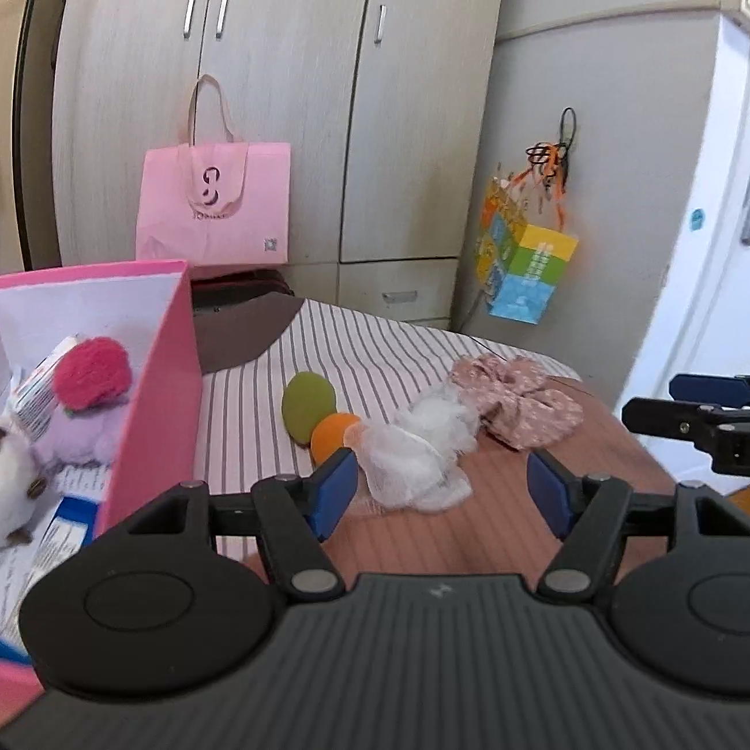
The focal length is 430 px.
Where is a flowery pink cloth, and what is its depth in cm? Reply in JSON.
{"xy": [524, 412], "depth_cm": 31.8}
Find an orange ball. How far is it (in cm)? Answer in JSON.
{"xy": [329, 433], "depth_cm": 25.3}
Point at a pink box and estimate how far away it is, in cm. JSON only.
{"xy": [133, 303], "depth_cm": 26.4}
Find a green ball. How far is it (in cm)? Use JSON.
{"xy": [310, 399], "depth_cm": 28.5}
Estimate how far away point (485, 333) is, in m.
1.142
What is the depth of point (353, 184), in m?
0.940
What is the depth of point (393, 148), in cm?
93.3
